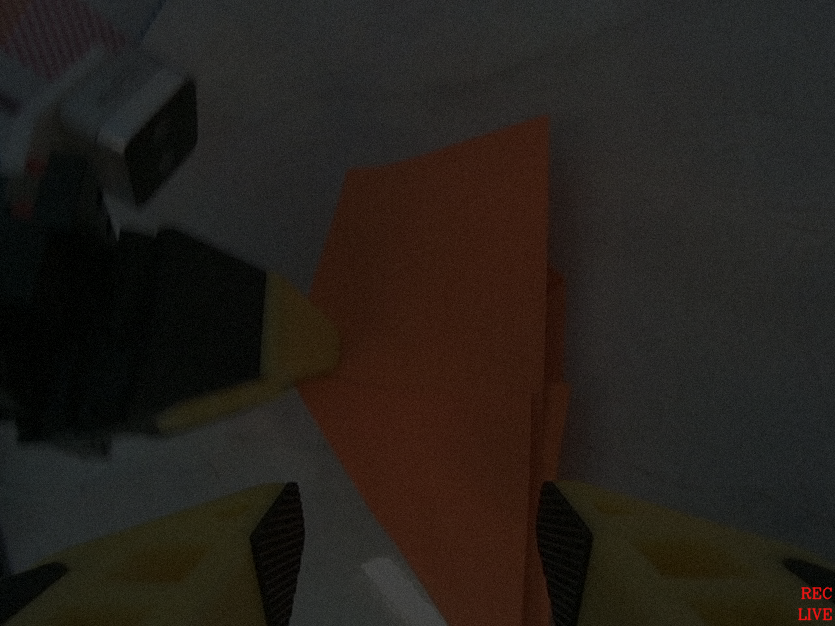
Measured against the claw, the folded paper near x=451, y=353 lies right.
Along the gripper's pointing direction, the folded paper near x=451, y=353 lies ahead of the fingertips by 88 mm.
